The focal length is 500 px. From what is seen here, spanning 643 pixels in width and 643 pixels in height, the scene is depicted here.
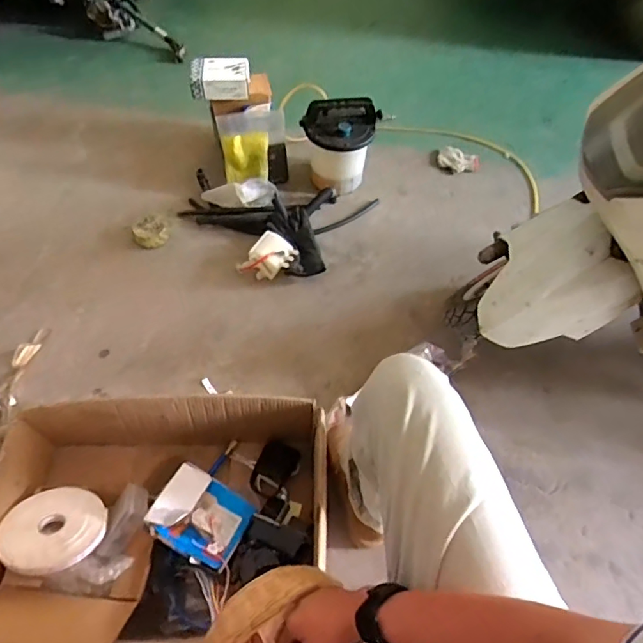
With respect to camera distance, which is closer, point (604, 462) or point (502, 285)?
point (502, 285)

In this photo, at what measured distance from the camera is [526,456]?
1.073 meters

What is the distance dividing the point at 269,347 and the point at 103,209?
0.650 metres

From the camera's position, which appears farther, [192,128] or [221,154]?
[192,128]

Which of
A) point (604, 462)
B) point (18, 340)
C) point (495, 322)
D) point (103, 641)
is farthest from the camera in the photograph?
point (18, 340)

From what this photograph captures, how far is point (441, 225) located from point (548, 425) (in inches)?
22.98

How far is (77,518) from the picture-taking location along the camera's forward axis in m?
0.854

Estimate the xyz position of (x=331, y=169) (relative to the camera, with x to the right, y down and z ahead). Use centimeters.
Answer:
(2.8, -42.7, 140.3)

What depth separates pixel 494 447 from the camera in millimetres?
1097

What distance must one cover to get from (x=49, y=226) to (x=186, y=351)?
0.556 meters

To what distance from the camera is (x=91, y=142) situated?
5.108ft

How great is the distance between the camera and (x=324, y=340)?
1167mm

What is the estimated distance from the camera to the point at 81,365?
3.773ft

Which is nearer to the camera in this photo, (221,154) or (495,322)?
(495,322)

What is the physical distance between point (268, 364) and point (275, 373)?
1.10 inches

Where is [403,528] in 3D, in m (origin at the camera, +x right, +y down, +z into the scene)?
(0.089, 0.224, 0.544)

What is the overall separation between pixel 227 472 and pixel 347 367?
1.136ft

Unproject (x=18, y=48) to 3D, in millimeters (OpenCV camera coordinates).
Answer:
(-1111, -1001, 1839)

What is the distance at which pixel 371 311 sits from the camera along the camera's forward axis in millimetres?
1201

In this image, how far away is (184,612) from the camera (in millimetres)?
851

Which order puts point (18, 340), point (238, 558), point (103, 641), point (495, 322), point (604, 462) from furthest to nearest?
1. point (18, 340)
2. point (604, 462)
3. point (495, 322)
4. point (238, 558)
5. point (103, 641)

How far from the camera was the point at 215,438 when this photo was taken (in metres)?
1.031

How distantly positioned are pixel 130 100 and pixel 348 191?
0.845 metres
